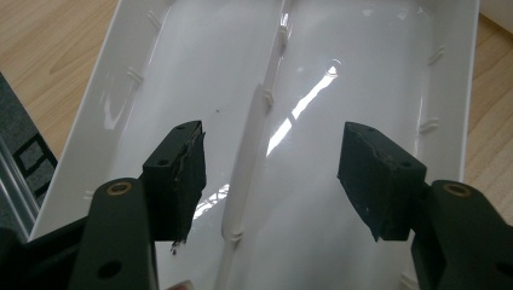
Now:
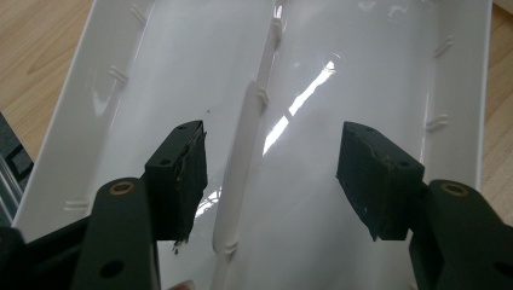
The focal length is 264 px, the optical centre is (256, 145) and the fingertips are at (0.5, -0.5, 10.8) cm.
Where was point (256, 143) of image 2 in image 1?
[261, 143]
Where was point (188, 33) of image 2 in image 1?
[200, 37]
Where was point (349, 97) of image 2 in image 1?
[349, 100]
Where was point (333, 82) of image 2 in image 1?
[335, 86]
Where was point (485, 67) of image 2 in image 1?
[471, 74]
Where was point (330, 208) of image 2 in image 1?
[331, 208]
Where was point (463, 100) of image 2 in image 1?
[453, 105]
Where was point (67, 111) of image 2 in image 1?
[89, 108]
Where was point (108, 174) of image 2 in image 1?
[122, 169]
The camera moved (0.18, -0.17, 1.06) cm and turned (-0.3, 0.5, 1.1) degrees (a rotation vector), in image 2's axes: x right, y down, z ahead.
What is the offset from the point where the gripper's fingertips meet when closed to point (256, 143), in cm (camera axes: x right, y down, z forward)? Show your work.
In image 1: (261, 143)
Lens distortion: small
Without the rotation = (261, 143) rotated by (0.3, -0.5, -1.1) degrees = (259, 142)
Disparity in x = 259 - 256 = 3 px, too small to triangulate
Depth by eye ≈ 13.4 cm
Right of the camera = (x - centre x) · depth / focal length = (256 - 256) · 13.4 / 264 = 0.0 cm
Down from the camera = (y - centre y) · depth / focal length = (143 - 145) · 13.4 / 264 = -0.1 cm
Offset = (right, down, depth) - fingertips = (0.0, -0.1, 13.4) - (0.5, -0.5, 10.8) = (-0.5, 0.4, 2.6) cm
Is that point where the fingertips would close? no
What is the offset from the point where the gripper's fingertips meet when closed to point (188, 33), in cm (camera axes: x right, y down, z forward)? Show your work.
In image 1: (200, 37)
Lens distortion: small
Without the rotation = (200, 37) rotated by (0.3, -0.5, -1.1) degrees = (195, 36)
Disparity in x = 195 - 188 = 7 px, too small to triangulate
Depth by eye ≈ 15.2 cm
Right of the camera = (x - centre x) · depth / focal length = (188 - 256) · 15.2 / 264 = -3.9 cm
Down from the camera = (y - centre y) · depth / focal length = (33 - 145) · 15.2 / 264 = -6.4 cm
Offset = (right, down, depth) - fingertips = (-3.9, -6.4, 15.2) - (0.5, -0.5, 10.8) = (-4.4, -5.9, 4.4) cm
Is that point where the fingertips would close? no
